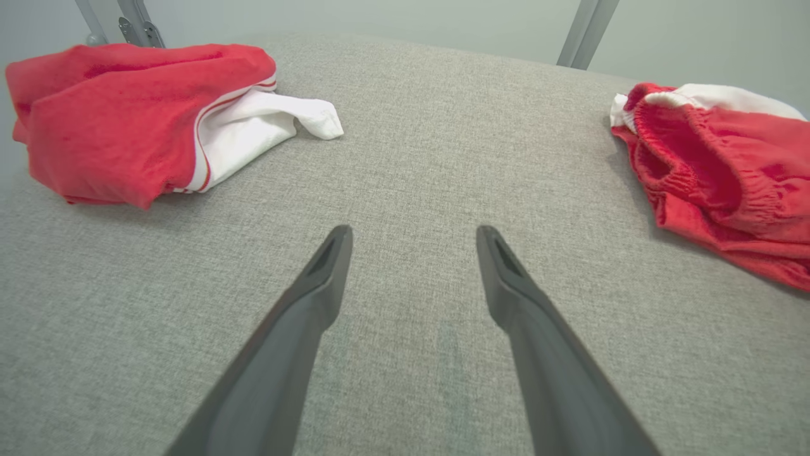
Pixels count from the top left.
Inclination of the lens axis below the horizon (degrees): 56
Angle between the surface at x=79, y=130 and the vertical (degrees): 45
